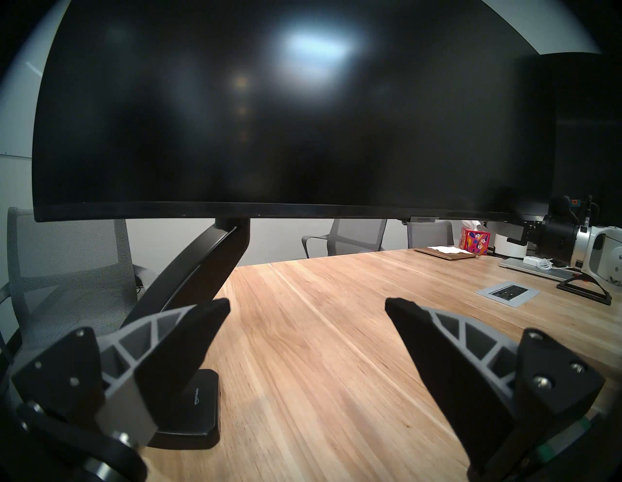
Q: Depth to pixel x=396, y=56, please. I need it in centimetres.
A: 22.7 cm
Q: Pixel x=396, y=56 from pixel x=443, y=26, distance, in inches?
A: 3.9 in
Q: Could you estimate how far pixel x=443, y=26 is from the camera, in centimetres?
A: 23.3 cm
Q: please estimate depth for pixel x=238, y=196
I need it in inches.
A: 8.3 in
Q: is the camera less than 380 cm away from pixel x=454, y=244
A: yes
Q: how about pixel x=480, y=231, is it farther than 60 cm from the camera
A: yes
